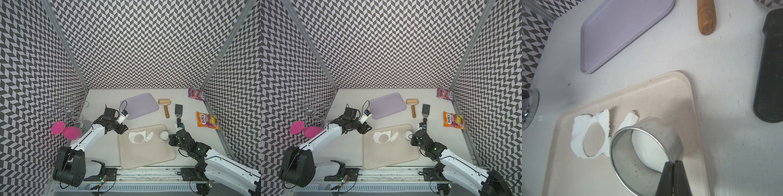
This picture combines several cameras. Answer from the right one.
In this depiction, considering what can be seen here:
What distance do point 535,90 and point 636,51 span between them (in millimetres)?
460

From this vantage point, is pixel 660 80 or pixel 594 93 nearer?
pixel 660 80

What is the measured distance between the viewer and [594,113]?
0.258 m

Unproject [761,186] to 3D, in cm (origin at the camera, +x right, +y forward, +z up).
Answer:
(11.5, 10.3, -8.8)

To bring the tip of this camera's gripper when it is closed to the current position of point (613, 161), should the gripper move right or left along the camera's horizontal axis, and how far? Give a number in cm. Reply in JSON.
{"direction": "left", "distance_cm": 5.4}

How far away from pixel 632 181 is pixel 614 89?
0.178 m

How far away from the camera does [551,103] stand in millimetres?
369

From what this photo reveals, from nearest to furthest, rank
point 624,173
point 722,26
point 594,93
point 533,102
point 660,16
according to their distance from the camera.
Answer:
point 624,173
point 722,26
point 660,16
point 594,93
point 533,102

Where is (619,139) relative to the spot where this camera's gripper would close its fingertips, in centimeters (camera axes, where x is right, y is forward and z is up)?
(-4.8, 2.6, 1.3)

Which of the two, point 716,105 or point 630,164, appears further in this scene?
point 716,105

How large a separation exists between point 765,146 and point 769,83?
0.067 m

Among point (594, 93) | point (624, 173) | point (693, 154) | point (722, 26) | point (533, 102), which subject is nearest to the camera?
point (624, 173)

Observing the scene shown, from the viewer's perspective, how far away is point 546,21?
2.008ft

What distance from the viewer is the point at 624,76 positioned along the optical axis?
0.803ft

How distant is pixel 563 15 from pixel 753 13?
2.363 ft

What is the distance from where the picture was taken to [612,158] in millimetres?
116

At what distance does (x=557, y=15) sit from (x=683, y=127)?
0.805m

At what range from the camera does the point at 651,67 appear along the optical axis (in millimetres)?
217

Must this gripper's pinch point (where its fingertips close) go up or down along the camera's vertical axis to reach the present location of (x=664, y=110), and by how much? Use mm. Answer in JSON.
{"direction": "up", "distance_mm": 35}

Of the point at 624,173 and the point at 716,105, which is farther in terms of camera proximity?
the point at 716,105

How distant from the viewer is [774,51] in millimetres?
116

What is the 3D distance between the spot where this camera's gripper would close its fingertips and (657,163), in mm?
28

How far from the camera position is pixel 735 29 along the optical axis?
158 mm

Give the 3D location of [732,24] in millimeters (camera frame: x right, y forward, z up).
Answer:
(124, 163, 107)

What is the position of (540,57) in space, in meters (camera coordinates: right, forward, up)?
(-0.496, 0.548, 0.168)

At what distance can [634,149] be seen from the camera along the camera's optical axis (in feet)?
0.420

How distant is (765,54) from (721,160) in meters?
0.131
